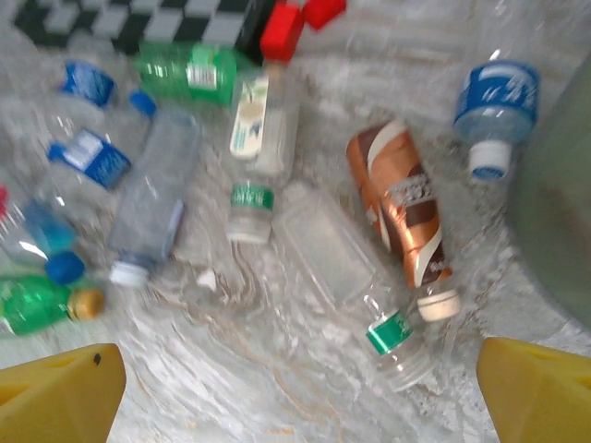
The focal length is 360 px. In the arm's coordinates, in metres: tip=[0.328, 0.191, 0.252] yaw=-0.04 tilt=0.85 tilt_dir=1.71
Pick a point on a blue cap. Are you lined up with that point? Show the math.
Blue cap: pixel (65, 267)
Going straight down, the gripper lands at: (356, 364)
Error right in the image ≈ -0.269 m
Error up in the image ≈ 0.092 m
Image right, in the arm's axes = (cos(yaw), sin(yaw)) = (cos(-0.04), sin(-0.04)) = (0.999, -0.040)
Image up, in the arm's axes = (-sin(yaw), cos(yaw)) = (0.040, 0.999)
Move = error right × image right + error up × image up = -0.269 × (0.999, -0.040) + 0.092 × (0.040, 0.999) = (-0.265, 0.103) m
Target = tip + move = (0.328, 0.191) + (-0.265, 0.103) = (0.063, 0.294) m
Length of the move = √((-0.265)² + 0.103²) = 0.284 m
Lined up (within 0.02 m)? 0.284 ≥ 0.02, so no
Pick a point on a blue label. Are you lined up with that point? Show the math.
Blue label: pixel (505, 83)
Going straight down, the gripper lands at: (356, 364)
Error right in the image ≈ 0.140 m
Error up in the image ≈ 0.206 m
Image right, in the arm's axes = (cos(yaw), sin(yaw)) = (cos(-0.04), sin(-0.04)) = (0.999, -0.040)
Image up, in the arm's axes = (-sin(yaw), cos(yaw)) = (0.040, 0.999)
Move = error right × image right + error up × image up = 0.140 × (0.999, -0.040) + 0.206 × (0.040, 0.999) = (0.148, 0.200) m
Target = tip + move = (0.328, 0.191) + (0.148, 0.200) = (0.476, 0.391) m
Length of the move = √(0.148² + 0.200²) = 0.249 m
Lined up (within 0.02 m)? 0.249 ≥ 0.02, so no
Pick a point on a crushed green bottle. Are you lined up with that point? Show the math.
Crushed green bottle: pixel (198, 71)
Going straight down, the gripper lands at: (356, 364)
Error right in the image ≈ -0.133 m
Error up in the image ≈ 0.282 m
Image right, in the arm's axes = (cos(yaw), sin(yaw)) = (cos(-0.04), sin(-0.04)) = (0.999, -0.040)
Image up, in the arm's axes = (-sin(yaw), cos(yaw)) = (0.040, 0.999)
Move = error right × image right + error up × image up = -0.133 × (0.999, -0.040) + 0.282 × (0.040, 0.999) = (-0.122, 0.287) m
Target = tip + move = (0.328, 0.191) + (-0.122, 0.287) = (0.206, 0.478) m
Length of the move = √((-0.122)² + 0.287²) = 0.312 m
Lined up (within 0.02 m)? 0.312 ≥ 0.02, so no
